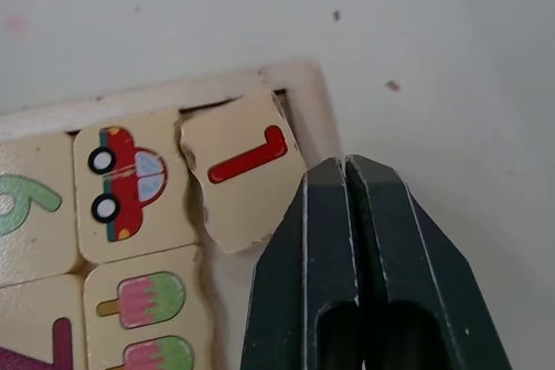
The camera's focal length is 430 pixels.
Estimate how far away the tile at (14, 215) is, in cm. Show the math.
Real span: about 3.5 cm
Edges: (9, 144), (20, 282)
Span in the image = sqrt((20 - 9)^2 + (282 - 144)^2) = 138 px
Distance from the camera = focal length * real span / span in the image = 430 * 3.5 / 138 = 10.9 cm
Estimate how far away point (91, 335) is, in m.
0.097
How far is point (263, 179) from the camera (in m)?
0.108
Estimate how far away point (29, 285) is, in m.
0.100
